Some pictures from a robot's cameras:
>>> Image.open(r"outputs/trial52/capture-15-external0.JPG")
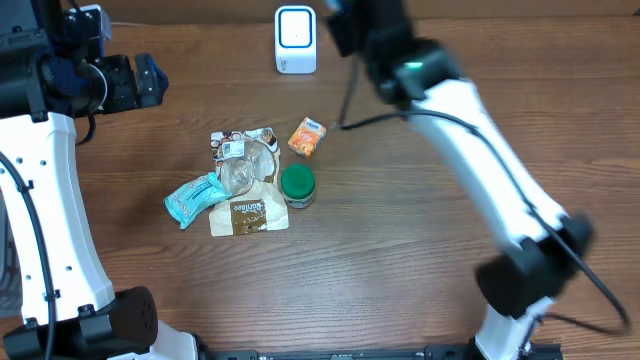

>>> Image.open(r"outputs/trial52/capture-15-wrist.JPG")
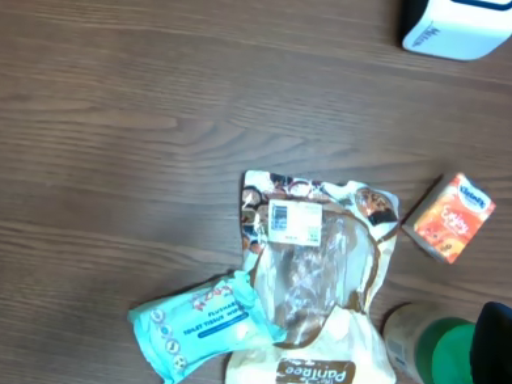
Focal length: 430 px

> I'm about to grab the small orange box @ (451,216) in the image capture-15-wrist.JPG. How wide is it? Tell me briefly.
Looks like 0.078 m.
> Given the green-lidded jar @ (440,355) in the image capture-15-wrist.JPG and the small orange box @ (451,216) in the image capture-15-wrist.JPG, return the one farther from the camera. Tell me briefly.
Farther: the small orange box
